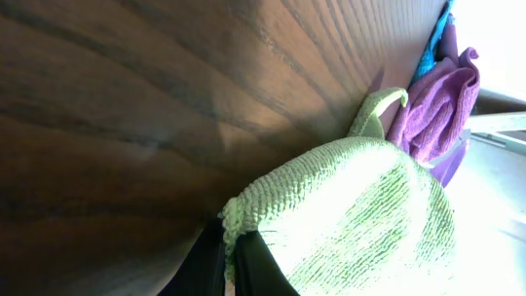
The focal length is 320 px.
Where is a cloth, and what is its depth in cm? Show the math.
Pixel: (430, 121)
Endpoints: (416, 82), (469, 112)
Span in pixels = √((469 - 416)² + (112 - 82)²) = 61 px
Actual span ≈ 9.0 cm
Distance from the camera = focal length × actual span / span in pixels = 320 × 9.0 / 61 = 47.2 cm
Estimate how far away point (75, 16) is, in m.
0.043
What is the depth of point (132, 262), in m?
0.075
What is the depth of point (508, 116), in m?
1.212
